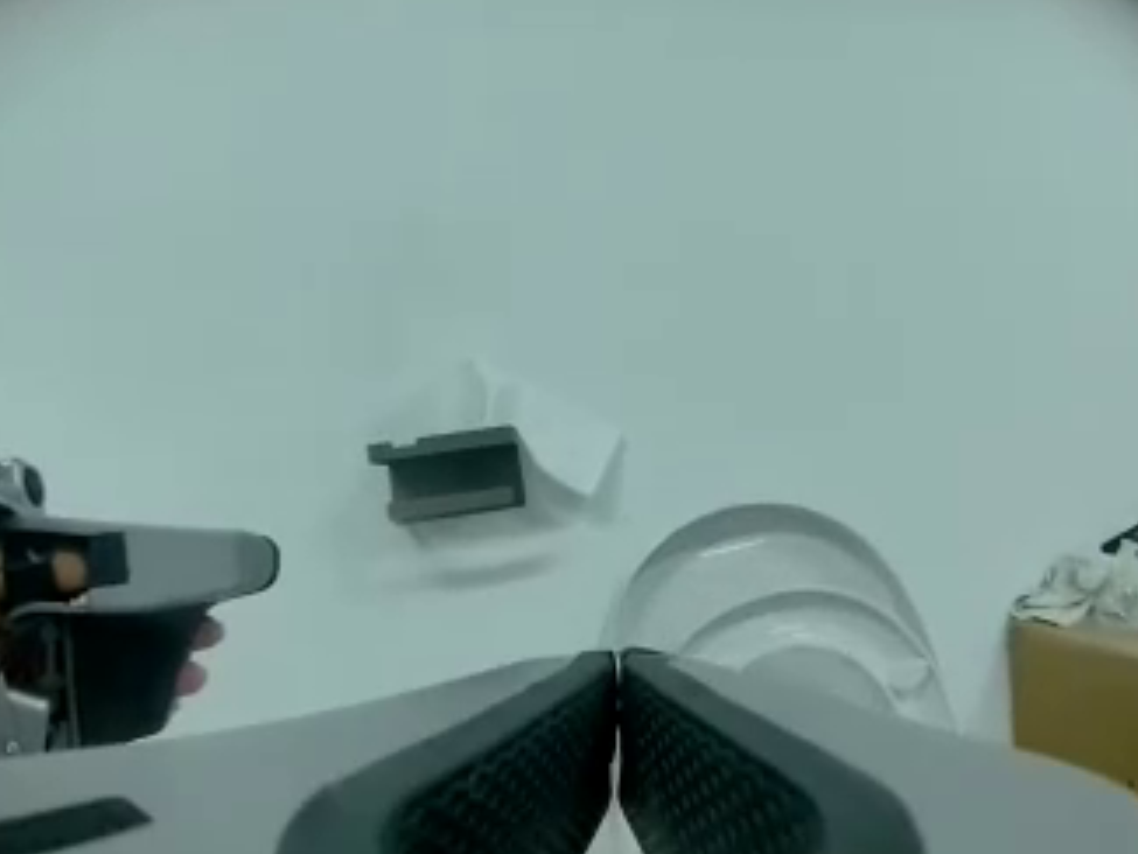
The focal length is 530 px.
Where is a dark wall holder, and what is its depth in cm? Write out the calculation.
Position in the image: (453, 481)
Endpoints: (390, 484), (522, 465)
Size in pixels = √((522 − 390)² + (484 − 465)²) = 133 px
True size ≈ 16.9 cm
Depth = focal length × true size / size in pixels = 530 × 16.9 / 133 = 67.3 cm
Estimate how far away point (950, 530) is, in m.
0.751
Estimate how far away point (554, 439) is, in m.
0.667
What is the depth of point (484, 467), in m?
0.635
